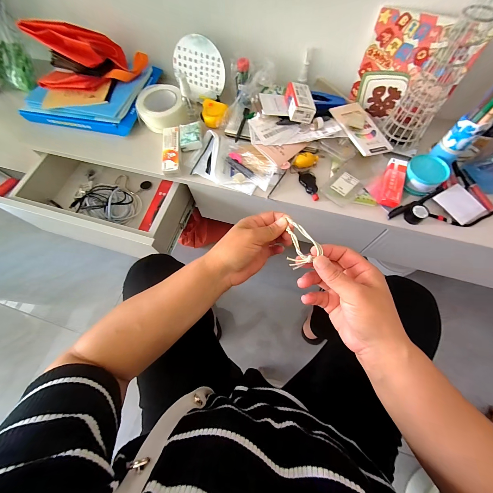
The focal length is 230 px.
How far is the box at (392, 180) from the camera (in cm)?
49.4
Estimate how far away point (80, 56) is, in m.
0.53
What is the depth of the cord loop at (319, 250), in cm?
28.0
